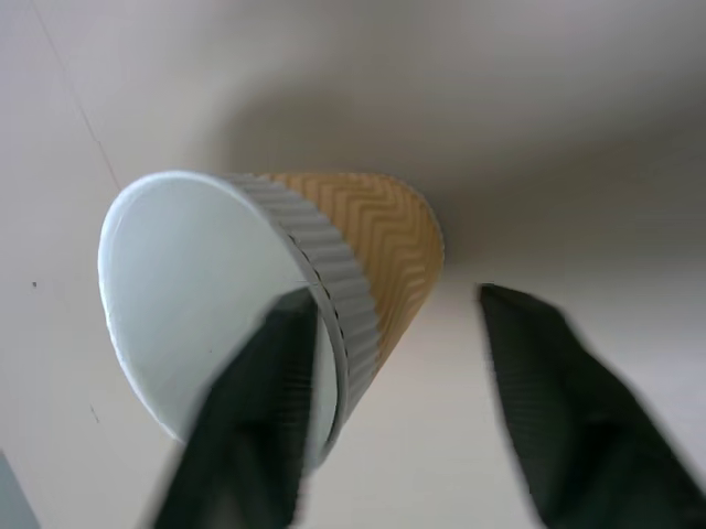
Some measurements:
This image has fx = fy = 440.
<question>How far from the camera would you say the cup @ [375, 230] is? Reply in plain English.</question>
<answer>Somewhere near 0.115 m.</answer>
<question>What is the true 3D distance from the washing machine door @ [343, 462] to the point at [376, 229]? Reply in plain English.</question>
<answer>I can't find the washing machine door in this picture.</answer>
